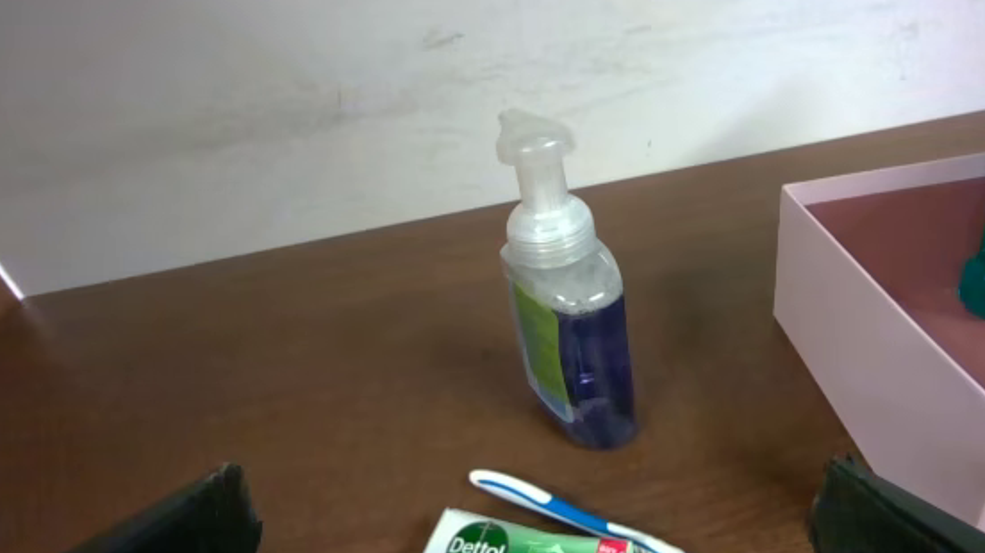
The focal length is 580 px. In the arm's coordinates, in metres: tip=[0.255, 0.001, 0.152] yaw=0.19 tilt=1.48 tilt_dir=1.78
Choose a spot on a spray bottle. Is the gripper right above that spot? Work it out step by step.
Spray bottle: at (566, 288)
Where the gripper would land: below the image
Error right in the image ~ 0.004 m
Error up in the image ~ 0.161 m
Image right, in the arm's axes = (cos(yaw), sin(yaw)) = (cos(0.19), sin(0.19)) = (0.982, 0.189)
Image up, in the arm's axes = (-sin(yaw), cos(yaw)) = (-0.189, 0.982)
Move = error right * image right + error up * image up = 0.004 * (0.982, 0.189) + 0.161 * (-0.189, 0.982) = (-0.027, 0.159) m
Target = tip + move = (0.255, 0.001) + (-0.027, 0.159) = (0.228, 0.160) m
Distance to move = sqrt((-0.027)**2 + 0.159**2) = 0.161 m
Lined up (within 0.02 m)? 0.161 >= 0.02, so no
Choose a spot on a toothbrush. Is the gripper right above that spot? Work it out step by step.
Toothbrush: at (498, 484)
Where the gripper would land: below the image
Error right in the image ~ -0.047 m
Error up in the image ~ 0.137 m
Image right, in the arm's axes = (cos(yaw), sin(yaw)) = (cos(0.19), sin(0.19)) = (0.982, 0.189)
Image up, in the arm's axes = (-sin(yaw), cos(yaw)) = (-0.189, 0.982)
Move = error right * image right + error up * image up = -0.047 * (0.982, 0.189) + 0.137 * (-0.189, 0.982) = (-0.072, 0.126) m
Target = tip + move = (0.255, 0.001) + (-0.072, 0.126) = (0.183, 0.127) m
Distance to move = sqrt((-0.072)**2 + 0.126**2) = 0.145 m
Lined up (within 0.02 m)? 0.145 >= 0.02, so no
